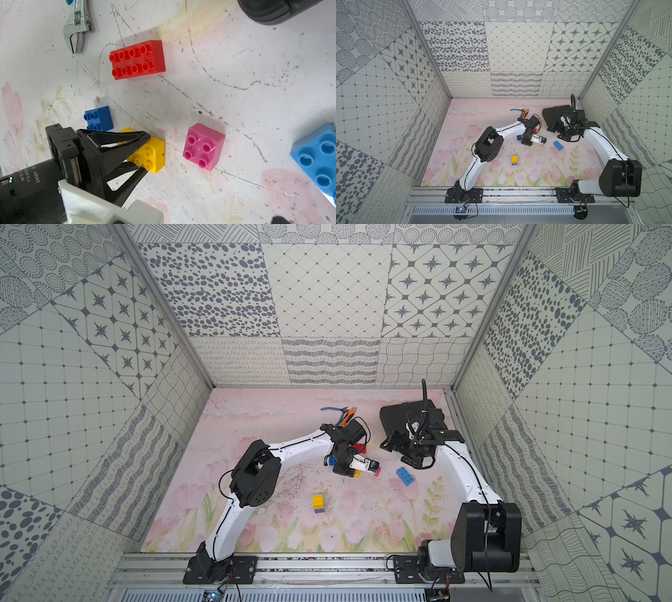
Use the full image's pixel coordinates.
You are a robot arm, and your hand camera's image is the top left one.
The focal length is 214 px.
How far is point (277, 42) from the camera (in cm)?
16.8
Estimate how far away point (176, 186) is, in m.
0.260
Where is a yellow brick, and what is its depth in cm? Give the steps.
Location: (155, 150)
Edges: (141, 146), (161, 168)
Span in the image = √((161 − 141)² + (168 − 146)²) = 30 px
True span ≈ 3.4 cm
Distance from the camera = focal length × true span / span in the image = 214 × 3.4 / 30 = 24.3 cm
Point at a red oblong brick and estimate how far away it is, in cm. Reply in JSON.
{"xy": [137, 59], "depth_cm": 23.2}
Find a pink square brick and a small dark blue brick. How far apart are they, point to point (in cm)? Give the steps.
Pink square brick: at (203, 145), depth ≈ 19.9 cm
Small dark blue brick: at (99, 118), depth ≈ 29.3 cm
Difference across the image ≈ 12.6 cm
Depth difference = 29.3 − 19.9 = 9.4 cm
Distance = √(difference across the image² + depth difference²) = √(12.6² + 9.4²) = 15.7 cm
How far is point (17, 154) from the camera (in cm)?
56.9
